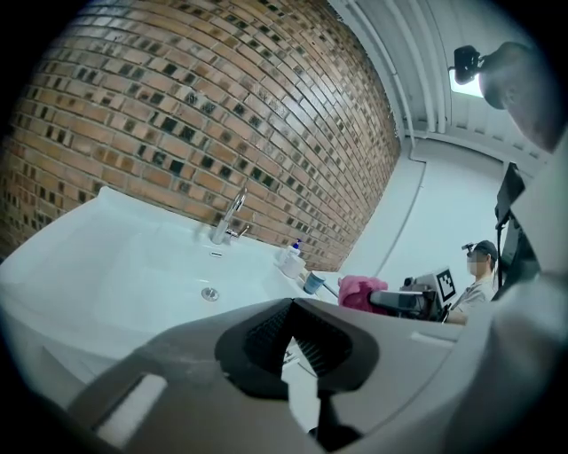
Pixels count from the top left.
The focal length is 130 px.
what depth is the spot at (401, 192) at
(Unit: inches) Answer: about 46.1 inches
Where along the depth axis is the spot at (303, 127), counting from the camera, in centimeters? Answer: about 56.5 centimeters
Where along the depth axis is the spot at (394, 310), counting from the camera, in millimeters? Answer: about 166 millimeters
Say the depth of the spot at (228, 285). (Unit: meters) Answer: about 0.473 meters
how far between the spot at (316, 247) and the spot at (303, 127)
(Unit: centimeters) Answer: about 80.8 centimeters
